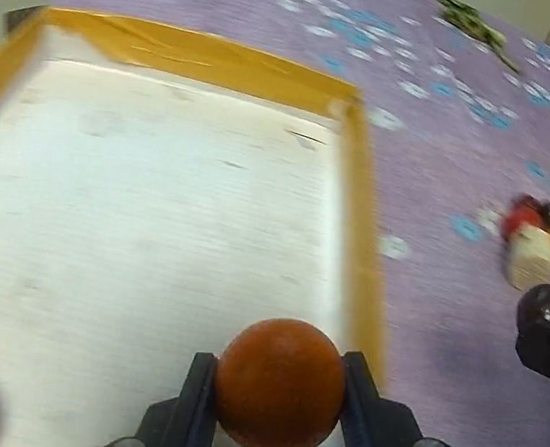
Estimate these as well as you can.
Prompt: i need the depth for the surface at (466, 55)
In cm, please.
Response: That's 49.8 centimeters.

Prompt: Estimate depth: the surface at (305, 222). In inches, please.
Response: It's roughly 10.0 inches from the lens.

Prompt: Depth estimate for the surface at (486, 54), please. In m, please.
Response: That's 0.527 meters.

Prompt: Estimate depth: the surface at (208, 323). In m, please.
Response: That's 0.200 meters.

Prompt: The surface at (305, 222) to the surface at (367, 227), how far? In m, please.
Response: Close to 0.046 meters.

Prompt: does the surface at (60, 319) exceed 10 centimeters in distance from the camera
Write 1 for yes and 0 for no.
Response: 1

